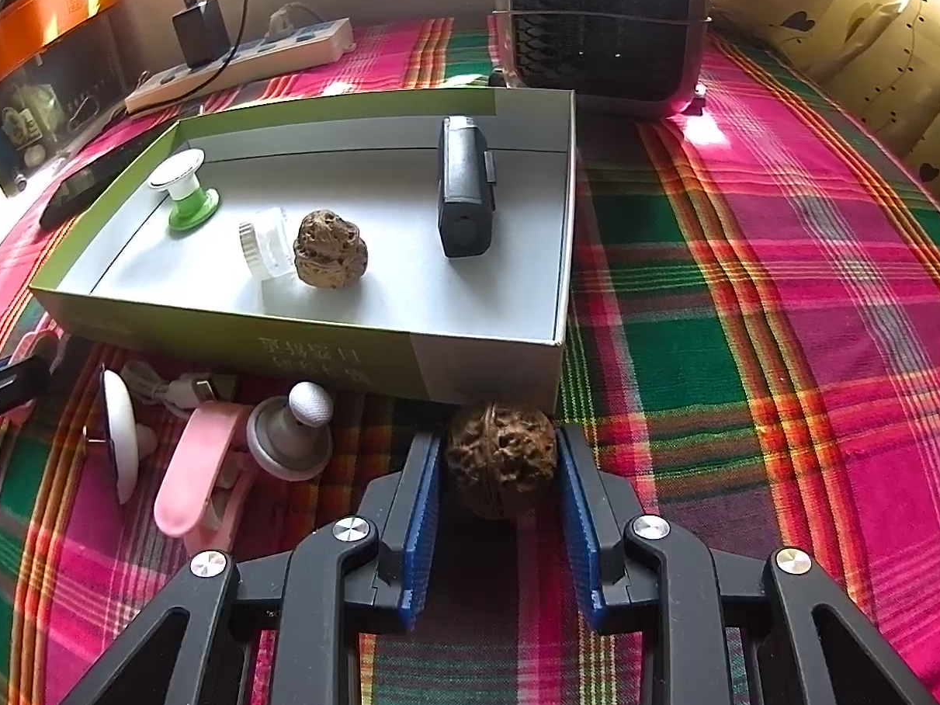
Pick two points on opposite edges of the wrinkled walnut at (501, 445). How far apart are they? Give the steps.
True size ≈ 2.8 cm
Endpoints: (501, 403), (501, 518)
Apparent size = 518 − 403 = 115 px
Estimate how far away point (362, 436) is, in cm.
13.8
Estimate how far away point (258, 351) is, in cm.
13.6
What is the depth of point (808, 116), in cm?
27.6
